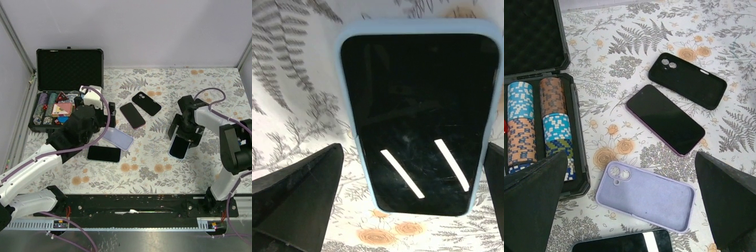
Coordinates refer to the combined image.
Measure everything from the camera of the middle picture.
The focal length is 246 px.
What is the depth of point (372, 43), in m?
0.106
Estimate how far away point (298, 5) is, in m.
0.104
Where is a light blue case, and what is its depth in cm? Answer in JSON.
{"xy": [420, 116], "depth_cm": 12.8}
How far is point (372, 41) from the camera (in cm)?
10.6
